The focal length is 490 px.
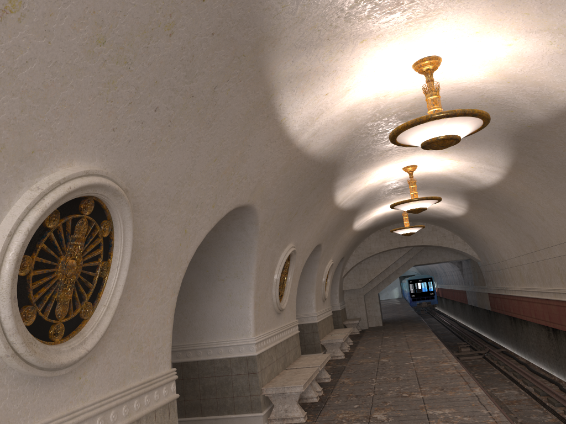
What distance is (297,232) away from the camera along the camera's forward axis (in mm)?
8739

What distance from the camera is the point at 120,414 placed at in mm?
3495

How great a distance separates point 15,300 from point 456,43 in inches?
173

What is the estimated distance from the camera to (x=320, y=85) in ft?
15.8

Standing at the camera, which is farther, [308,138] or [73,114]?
[308,138]

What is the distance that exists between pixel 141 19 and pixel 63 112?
0.65 m

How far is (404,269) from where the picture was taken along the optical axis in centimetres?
2119

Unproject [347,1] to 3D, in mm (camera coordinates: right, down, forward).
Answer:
(492, -1598, 3715)

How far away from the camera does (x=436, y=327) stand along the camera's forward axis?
29.2 meters

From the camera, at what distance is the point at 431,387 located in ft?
26.4

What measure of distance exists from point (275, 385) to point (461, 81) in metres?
4.79

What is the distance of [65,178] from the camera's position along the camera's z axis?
2628 mm

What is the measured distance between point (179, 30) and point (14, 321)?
6.01ft

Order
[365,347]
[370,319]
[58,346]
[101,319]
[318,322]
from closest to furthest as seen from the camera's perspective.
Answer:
[58,346] → [101,319] → [318,322] → [365,347] → [370,319]

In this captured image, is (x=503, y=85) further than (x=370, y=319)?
No

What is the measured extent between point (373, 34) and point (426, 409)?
5055 millimetres

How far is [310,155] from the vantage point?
21.2 feet

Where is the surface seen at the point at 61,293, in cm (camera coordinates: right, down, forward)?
(-130, 48, 288)

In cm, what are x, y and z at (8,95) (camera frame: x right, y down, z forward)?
(-122, -52, 218)

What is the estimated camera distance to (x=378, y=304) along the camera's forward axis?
2121cm

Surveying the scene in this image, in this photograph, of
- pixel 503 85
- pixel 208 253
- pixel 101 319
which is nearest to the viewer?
pixel 101 319

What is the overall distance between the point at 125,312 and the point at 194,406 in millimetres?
3975

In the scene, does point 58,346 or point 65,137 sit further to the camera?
point 58,346
